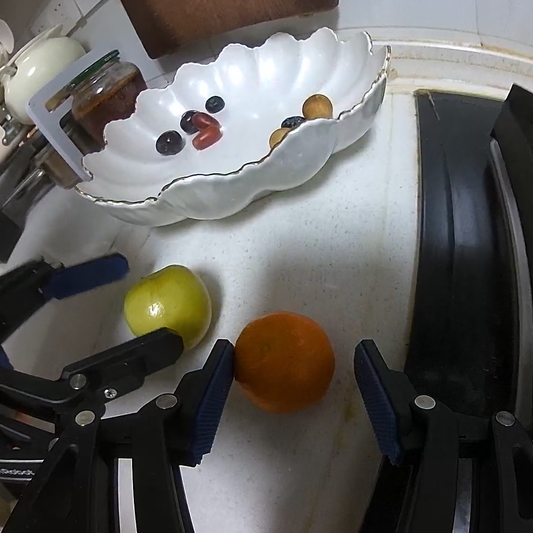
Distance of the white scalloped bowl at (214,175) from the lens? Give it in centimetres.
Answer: about 12.4 cm
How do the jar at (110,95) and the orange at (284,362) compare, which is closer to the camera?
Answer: the orange
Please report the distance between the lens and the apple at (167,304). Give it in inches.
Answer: about 5.0 in
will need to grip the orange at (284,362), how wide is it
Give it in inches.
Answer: about 1.6 in
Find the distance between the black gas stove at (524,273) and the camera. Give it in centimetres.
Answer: about 10.8 cm
